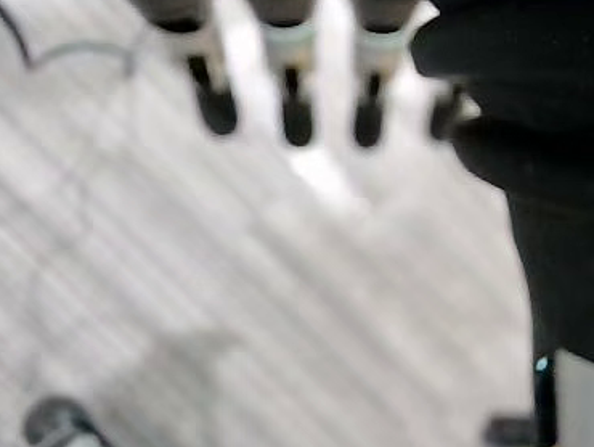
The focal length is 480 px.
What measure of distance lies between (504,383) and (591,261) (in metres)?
0.774

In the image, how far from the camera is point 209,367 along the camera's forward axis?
1.895 feet

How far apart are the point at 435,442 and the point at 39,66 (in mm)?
712

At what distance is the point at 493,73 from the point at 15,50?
0.674 m

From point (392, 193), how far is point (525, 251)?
706mm

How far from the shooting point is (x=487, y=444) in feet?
2.259

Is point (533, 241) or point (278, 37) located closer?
point (533, 241)

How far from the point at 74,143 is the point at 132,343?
0.249 metres

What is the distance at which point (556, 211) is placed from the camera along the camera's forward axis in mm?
66

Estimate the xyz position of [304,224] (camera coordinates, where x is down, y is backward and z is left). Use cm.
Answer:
(0.1, -68.8, -1.2)

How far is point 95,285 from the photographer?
557 mm

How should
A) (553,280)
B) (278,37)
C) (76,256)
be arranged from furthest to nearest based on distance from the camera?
(76,256)
(278,37)
(553,280)

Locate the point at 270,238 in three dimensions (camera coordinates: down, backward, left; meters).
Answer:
(0.021, -0.661, 0.035)

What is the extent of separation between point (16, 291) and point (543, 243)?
1.868 feet

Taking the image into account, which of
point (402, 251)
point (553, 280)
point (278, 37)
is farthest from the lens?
point (402, 251)

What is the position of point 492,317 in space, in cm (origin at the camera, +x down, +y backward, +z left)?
(15.4, -77.6, -32.1)

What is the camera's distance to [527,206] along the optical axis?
0.071 meters

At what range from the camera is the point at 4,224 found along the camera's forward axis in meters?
0.542

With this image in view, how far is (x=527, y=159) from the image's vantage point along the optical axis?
65 mm

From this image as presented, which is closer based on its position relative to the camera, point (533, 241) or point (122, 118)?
point (533, 241)

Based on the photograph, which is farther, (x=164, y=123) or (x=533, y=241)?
(x=164, y=123)

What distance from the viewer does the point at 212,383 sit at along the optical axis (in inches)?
22.59

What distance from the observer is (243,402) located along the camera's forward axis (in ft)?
1.902
